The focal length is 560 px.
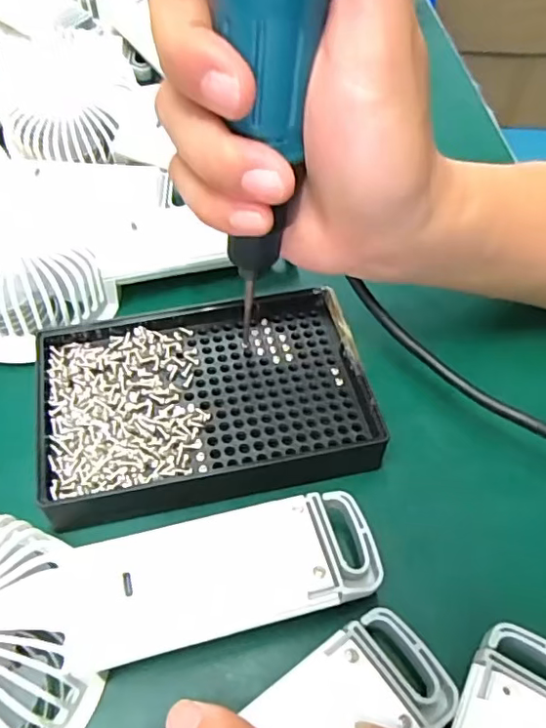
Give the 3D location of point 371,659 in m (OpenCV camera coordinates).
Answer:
(0.031, 0.093, 0.171)

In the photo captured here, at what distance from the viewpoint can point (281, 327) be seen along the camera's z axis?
0.27 metres

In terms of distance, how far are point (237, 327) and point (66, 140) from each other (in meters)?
0.16

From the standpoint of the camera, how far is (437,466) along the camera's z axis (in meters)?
0.24

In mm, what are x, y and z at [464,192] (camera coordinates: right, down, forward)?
(70, -62, 211)

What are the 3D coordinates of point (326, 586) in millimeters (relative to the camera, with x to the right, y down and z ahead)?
(18, 74, 181)

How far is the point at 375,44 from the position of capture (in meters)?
0.16

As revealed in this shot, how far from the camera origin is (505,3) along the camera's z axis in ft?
4.83

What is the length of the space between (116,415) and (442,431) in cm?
14.3

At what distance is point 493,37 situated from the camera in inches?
59.87

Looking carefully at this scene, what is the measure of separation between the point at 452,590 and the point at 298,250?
0.467 feet

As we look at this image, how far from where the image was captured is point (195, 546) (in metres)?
0.19

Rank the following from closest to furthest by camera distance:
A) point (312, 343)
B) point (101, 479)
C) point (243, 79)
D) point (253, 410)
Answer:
point (243, 79) < point (101, 479) < point (253, 410) < point (312, 343)

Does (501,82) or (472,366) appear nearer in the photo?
(472,366)

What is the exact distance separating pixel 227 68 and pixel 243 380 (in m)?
0.12

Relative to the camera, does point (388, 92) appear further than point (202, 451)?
No

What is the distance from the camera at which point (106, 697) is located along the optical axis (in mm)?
182

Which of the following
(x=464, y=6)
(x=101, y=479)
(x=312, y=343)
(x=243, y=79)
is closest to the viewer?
(x=243, y=79)

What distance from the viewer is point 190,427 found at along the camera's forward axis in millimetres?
230

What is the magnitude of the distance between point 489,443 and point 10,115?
13.10 inches

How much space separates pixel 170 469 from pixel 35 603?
70 mm

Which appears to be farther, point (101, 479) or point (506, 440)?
point (506, 440)

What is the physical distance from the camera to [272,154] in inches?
6.91
